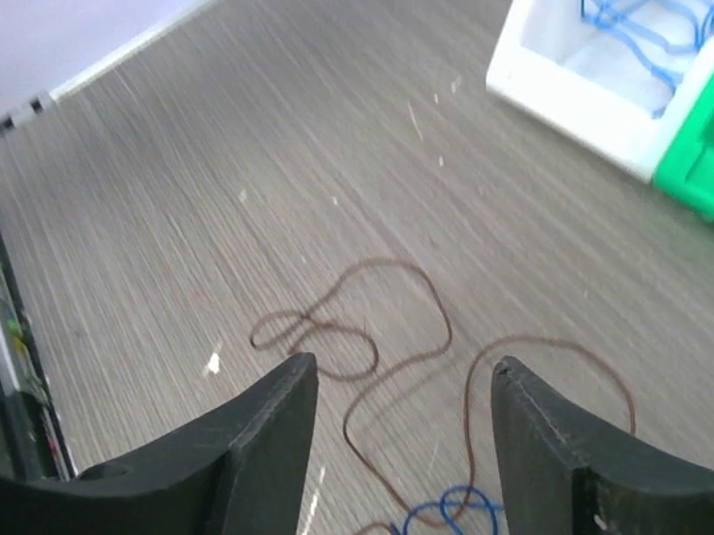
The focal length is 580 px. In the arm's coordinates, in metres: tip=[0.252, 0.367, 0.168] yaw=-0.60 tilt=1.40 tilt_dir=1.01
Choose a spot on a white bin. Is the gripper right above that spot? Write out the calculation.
White bin: at (553, 40)
Going straight down, the gripper lands at: (467, 487)
Offset right in the image: about 0.072 m
Offset up in the image: about 0.259 m
Image right, in the arm's axes = (cos(yaw), sin(yaw)) = (cos(-0.60), sin(-0.60)) = (0.825, -0.565)
Image up, in the arm's axes = (-sin(yaw), cos(yaw)) = (0.565, 0.825)
Move = offset right * image right + offset up * image up = 0.072 * (0.825, -0.565) + 0.259 * (0.565, 0.825) = (0.206, 0.173) m
Goal = tip + move = (0.252, 0.367) + (0.206, 0.173) = (0.458, 0.540) m
Distance to move = sqrt(0.206^2 + 0.173^2) = 0.269 m
Lined up (within 0.02 m)? 0.269 >= 0.02, so no
